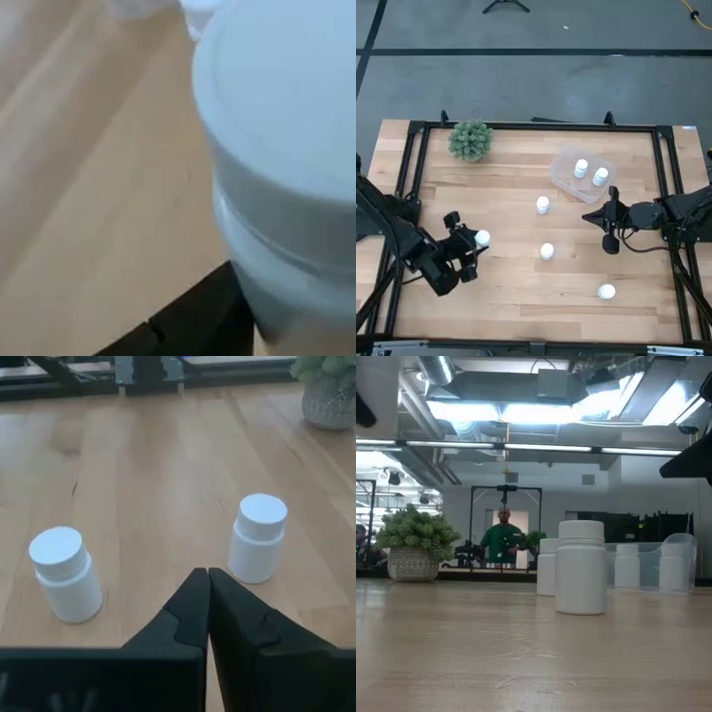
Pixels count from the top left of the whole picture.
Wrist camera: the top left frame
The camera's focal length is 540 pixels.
Query: How far does the camera sit from the spot at pixel (317, 258)?
a: 6.0 centimeters
b: 3.6 centimeters
Result: a
Query: Say which is nearer to the lens: the spot at pixel (153, 293) or the spot at pixel (135, 80).
a: the spot at pixel (135, 80)
b: the spot at pixel (153, 293)
Result: b
Query: Depth reading at the spot at pixel (35, 193)?
a: 10.4 centimeters
b: 19.4 centimeters
c: 5.6 centimeters
d: 36.2 centimeters
Result: d
Query: Please tell me the depth of the spot at pixel (131, 78) as seen from the camera.
a: 242.0 centimeters
b: 39.3 centimeters
c: 72.1 centimeters
d: 132.1 centimeters
Result: b
Query: Can you measure the spot at pixel (70, 169) to the spot at pixel (234, 355)?
a: 19.9 centimeters
b: 13.5 centimeters
c: 29.4 centimeters
d: 43.3 centimeters
Result: c
